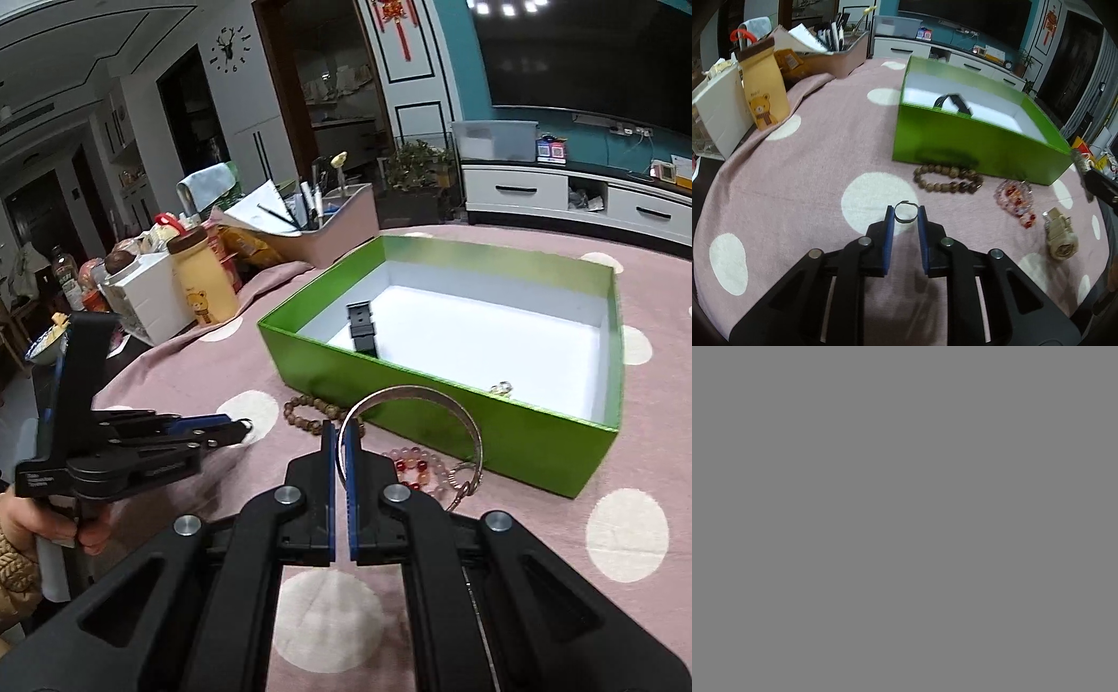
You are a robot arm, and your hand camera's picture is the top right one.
The camera is separated from the green box at <979, 149> by 0.157 meters.
The camera's distance to the tabletop at <798, 170> comes out to 0.154 meters.
Straight-line distance, the green box at <979, 149> to the tabletop at <798, 170>: 0.197 meters.
In the real scene, point <835, 105> and point <858, 151> are separated by 0.114 meters, point to point.
The z-distance from the camera to point <1013, 204> is 0.167 meters.
From the viewpoint of this photo, point <845, 64> is 0.295 meters away.
